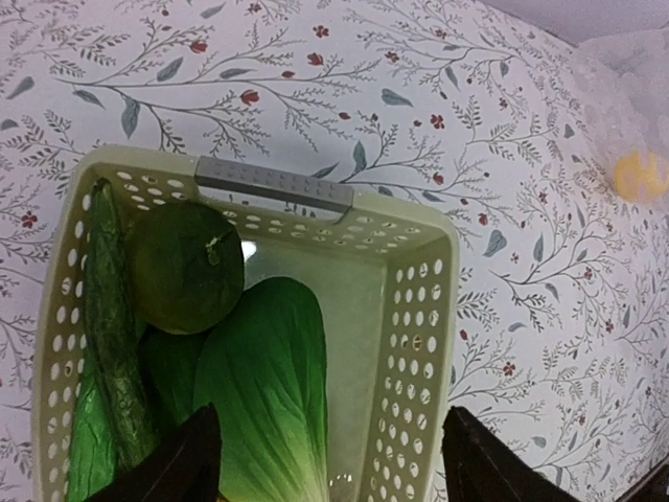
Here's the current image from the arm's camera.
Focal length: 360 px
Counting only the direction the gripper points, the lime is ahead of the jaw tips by 8.7 centimeters.
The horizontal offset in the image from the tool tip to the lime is 7.4 centimeters to the left.
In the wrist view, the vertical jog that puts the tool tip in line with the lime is 0.4 centimeters up.
